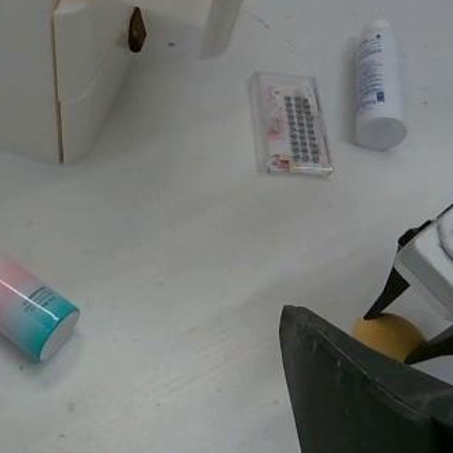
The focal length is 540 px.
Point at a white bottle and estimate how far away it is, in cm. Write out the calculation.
Location: (381, 130)
Endpoints: (357, 85), (401, 85)
Size in the image = 401 - 357 = 44 px
Physical size ~ 3.9 cm
Depth = focal length * physical size / size in the image = 540 * 3.9 / 44 = 47.9 cm
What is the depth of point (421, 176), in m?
0.50
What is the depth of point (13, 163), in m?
0.46
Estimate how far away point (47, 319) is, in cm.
35.4
